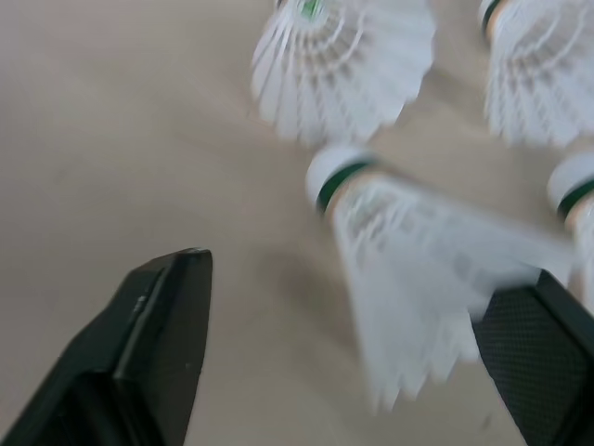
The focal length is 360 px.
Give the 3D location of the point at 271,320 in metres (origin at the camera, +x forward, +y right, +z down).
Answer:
(0.100, -0.008, 0.026)

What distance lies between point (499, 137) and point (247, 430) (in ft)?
0.436

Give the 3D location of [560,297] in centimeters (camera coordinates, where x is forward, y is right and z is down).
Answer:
(6.8, 5.0, 1.4)

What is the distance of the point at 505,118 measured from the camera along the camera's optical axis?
142mm

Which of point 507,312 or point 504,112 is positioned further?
point 504,112

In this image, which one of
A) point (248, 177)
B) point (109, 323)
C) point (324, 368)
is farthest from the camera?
point (248, 177)

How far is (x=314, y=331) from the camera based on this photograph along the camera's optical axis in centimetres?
10.1

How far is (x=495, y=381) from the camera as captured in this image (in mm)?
77

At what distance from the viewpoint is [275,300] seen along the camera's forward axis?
0.340 ft

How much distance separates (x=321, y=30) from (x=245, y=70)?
0.036 meters

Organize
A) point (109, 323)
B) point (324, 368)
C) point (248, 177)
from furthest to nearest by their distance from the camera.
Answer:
1. point (248, 177)
2. point (324, 368)
3. point (109, 323)

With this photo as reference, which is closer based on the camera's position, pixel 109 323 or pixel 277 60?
pixel 109 323

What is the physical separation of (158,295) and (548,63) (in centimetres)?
16.7

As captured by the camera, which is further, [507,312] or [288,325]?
[288,325]

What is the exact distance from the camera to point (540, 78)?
14.5cm

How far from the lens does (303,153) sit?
13.0 centimetres

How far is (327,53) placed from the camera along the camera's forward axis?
145 mm

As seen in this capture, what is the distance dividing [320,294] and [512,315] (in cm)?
5.1

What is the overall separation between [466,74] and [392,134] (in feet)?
0.153

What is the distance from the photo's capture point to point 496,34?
0.156 meters

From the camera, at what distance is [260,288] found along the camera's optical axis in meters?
0.104

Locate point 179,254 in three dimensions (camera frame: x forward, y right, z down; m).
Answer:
(0.081, -0.027, 0.007)
